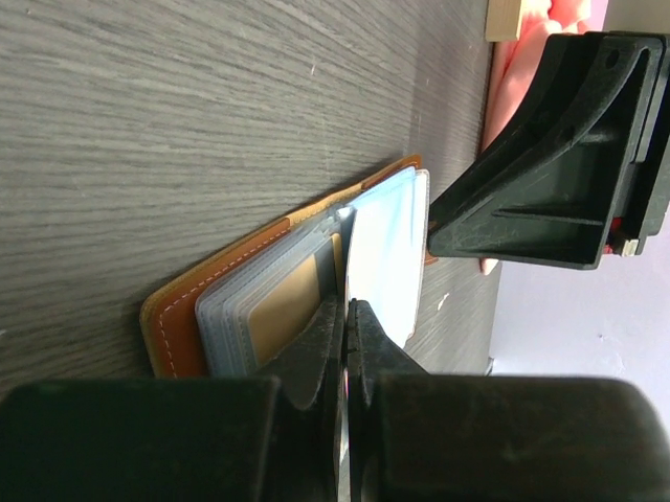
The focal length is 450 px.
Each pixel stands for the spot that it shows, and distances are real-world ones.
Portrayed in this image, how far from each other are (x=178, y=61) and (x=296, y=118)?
4.7cm

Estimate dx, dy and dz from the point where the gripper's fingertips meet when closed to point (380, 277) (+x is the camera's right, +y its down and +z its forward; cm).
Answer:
(1.6, -0.8, 3.7)

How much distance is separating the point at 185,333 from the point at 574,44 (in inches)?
8.38

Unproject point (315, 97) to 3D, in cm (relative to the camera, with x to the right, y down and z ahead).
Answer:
(-0.6, -5.0, 14.9)

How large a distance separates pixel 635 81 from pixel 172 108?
17.5 cm

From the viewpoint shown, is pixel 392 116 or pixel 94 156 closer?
pixel 94 156

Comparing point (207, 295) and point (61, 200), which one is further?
point (207, 295)

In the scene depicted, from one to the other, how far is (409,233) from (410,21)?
0.10 m

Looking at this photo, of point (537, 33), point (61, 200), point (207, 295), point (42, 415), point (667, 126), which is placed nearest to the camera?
point (42, 415)

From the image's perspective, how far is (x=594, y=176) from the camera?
0.20 meters

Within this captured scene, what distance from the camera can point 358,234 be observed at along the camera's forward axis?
16.6 cm

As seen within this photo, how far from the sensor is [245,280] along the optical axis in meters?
0.12

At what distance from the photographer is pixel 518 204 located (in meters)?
0.21

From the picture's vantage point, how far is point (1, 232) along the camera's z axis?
0.07 meters

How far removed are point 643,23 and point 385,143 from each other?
0.398 feet

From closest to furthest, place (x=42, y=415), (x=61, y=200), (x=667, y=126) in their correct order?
(x=42, y=415), (x=61, y=200), (x=667, y=126)

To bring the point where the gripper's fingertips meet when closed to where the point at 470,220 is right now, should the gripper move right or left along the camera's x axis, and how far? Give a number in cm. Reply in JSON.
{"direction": "right", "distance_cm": 6.1}

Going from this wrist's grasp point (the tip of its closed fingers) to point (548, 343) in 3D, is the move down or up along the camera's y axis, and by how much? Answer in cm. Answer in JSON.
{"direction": "down", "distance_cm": 10.6}

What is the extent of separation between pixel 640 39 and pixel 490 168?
0.08 meters

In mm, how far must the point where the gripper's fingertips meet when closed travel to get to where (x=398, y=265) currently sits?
57

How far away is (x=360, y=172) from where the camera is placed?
7.30 inches

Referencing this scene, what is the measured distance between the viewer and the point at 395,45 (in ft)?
0.64

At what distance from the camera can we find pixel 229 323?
10.8cm

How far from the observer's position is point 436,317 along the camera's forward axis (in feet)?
1.07

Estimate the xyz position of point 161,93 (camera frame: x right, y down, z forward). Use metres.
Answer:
(-0.037, -0.034, 0.098)

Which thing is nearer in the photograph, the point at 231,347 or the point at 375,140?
the point at 231,347

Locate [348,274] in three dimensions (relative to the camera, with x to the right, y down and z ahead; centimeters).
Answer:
(0.5, 0.8, 15.9)
